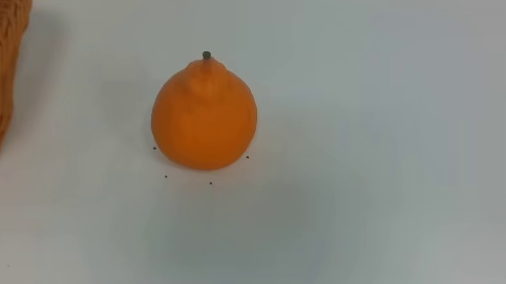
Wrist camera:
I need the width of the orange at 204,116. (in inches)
3.2

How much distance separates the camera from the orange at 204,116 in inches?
17.9

